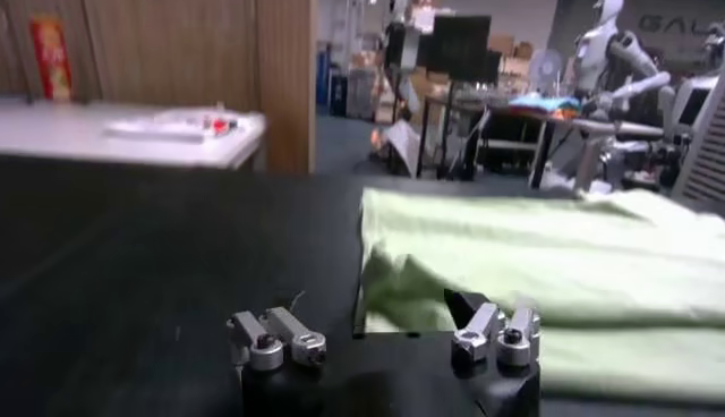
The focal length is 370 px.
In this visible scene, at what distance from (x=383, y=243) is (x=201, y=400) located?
8.67 inches

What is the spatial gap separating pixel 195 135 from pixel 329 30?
23.423 ft

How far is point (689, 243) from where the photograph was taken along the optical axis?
0.437 metres

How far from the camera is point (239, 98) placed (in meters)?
1.327

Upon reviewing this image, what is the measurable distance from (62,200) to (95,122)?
485 millimetres

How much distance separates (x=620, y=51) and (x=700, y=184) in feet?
4.750

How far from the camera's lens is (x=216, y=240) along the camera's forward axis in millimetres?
357

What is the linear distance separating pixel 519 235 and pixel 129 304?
37.7 centimetres

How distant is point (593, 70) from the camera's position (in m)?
2.518

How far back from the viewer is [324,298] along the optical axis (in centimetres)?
28.6

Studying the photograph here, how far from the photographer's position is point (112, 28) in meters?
1.135

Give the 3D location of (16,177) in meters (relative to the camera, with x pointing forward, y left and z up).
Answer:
(0.465, 0.437, 0.041)

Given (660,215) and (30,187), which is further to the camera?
(660,215)

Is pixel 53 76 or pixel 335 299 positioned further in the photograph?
pixel 53 76

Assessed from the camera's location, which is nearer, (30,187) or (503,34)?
(30,187)

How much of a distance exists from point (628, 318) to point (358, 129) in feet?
17.375

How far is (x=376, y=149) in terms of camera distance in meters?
3.849

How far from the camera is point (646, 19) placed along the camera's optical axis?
641.4 cm

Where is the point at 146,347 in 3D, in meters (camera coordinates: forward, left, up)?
(0.223, 0.130, -0.083)

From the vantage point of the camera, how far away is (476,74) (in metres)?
2.072

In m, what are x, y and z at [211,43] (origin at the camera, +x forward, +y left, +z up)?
(1.228, 0.504, 0.550)

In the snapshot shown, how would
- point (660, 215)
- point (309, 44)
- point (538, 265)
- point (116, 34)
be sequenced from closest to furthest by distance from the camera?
point (538, 265) → point (660, 215) → point (309, 44) → point (116, 34)

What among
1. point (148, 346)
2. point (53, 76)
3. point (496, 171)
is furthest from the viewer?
point (496, 171)
